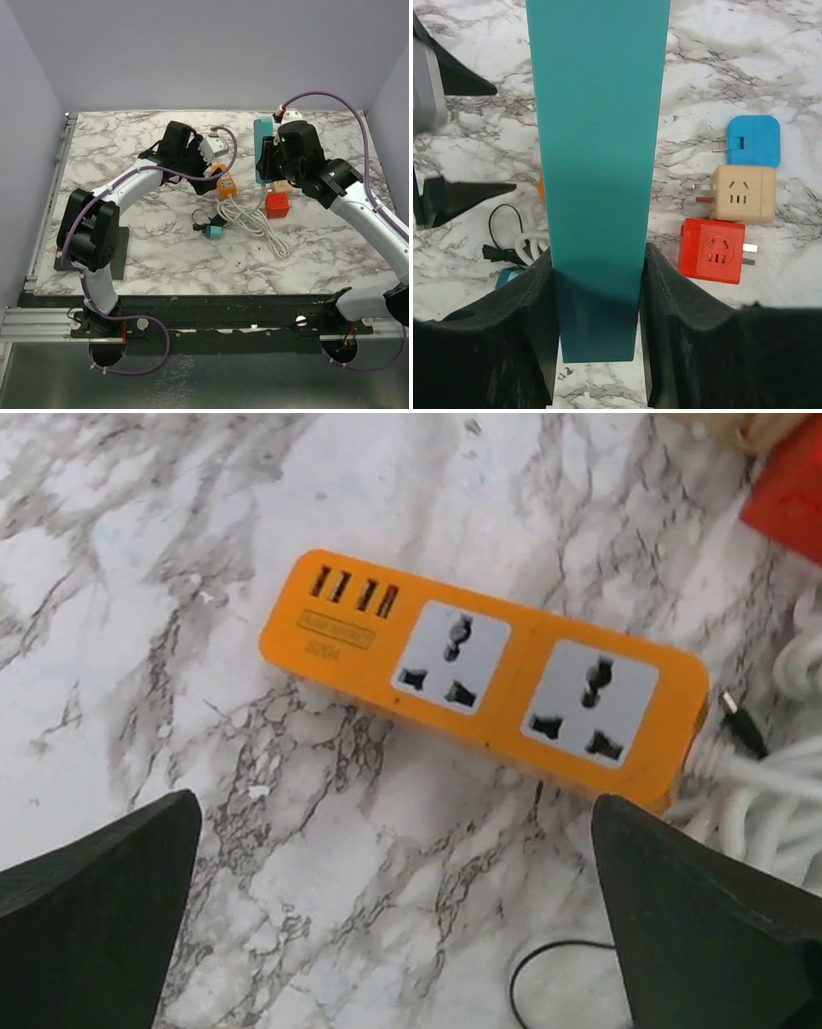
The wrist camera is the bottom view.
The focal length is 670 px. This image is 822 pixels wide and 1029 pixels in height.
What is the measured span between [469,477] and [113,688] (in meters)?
0.179

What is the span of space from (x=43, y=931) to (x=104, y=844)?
23mm

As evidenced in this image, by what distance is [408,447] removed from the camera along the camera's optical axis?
11.63 inches

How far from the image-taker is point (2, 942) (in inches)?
3.17

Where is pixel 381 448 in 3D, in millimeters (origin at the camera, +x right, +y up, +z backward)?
(-13, 120, -295)

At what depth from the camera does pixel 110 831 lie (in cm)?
11.9

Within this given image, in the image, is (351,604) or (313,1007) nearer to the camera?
(351,604)

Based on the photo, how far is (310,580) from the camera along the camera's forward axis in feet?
0.866

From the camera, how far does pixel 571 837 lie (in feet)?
0.921

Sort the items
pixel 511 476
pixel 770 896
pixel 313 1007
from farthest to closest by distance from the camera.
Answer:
1. pixel 511 476
2. pixel 313 1007
3. pixel 770 896

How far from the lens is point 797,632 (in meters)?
0.289

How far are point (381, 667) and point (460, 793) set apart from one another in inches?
2.85

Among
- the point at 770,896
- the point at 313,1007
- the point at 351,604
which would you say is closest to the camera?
the point at 770,896

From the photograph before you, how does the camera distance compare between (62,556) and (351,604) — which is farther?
(62,556)

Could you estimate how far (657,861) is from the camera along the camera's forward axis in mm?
108

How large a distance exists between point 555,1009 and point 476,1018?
0.110 ft

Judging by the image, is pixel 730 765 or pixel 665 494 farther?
pixel 665 494

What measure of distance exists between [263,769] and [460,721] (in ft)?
0.332

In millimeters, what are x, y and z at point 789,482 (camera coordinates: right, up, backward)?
(148, 94, -256)

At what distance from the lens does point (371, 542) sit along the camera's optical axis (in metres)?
0.291

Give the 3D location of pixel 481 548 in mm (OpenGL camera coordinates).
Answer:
(31, 76, -292)

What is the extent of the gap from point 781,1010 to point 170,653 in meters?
0.266

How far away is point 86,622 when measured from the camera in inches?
11.30
